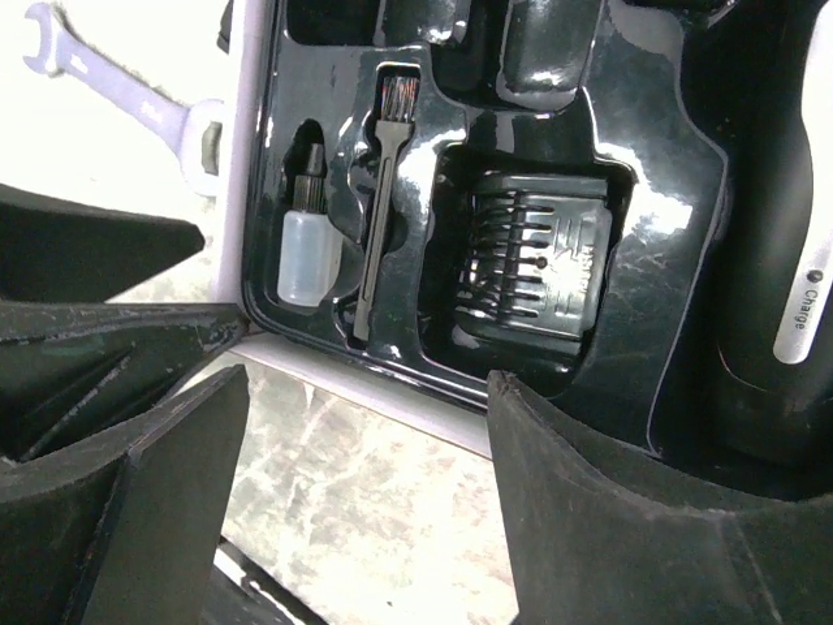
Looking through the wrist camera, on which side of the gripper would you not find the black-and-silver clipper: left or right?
left

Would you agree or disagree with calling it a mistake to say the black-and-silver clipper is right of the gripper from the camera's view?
disagree

